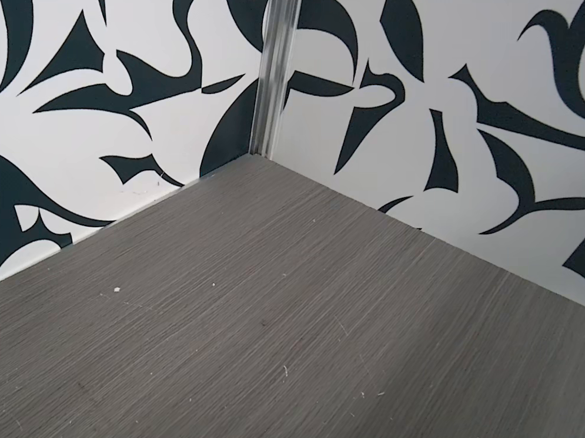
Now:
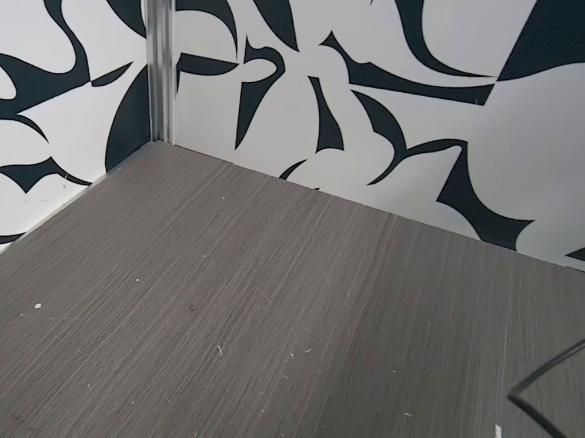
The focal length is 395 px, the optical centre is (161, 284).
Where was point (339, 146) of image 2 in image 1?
[453, 187]
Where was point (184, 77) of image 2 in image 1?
[293, 95]
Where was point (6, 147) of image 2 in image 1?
[114, 139]
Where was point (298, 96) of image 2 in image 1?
[415, 128]
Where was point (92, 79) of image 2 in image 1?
[203, 86]
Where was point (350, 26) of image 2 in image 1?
[488, 61]
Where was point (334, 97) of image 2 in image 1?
[456, 134]
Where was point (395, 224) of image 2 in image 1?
[506, 282]
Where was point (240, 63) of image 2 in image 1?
[356, 87]
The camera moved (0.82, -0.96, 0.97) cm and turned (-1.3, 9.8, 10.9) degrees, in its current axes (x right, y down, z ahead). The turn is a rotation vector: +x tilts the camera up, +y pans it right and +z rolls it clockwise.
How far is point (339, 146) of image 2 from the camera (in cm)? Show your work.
Same point in image 1: (453, 187)
Lens distortion: small, but non-square pixels can throw off triangulation
Depth by eye ~ 58.5 cm
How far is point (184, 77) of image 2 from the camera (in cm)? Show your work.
Same point in image 1: (293, 95)
Lens distortion: small, but non-square pixels can throw off triangulation
Depth by eye ~ 65.0 cm
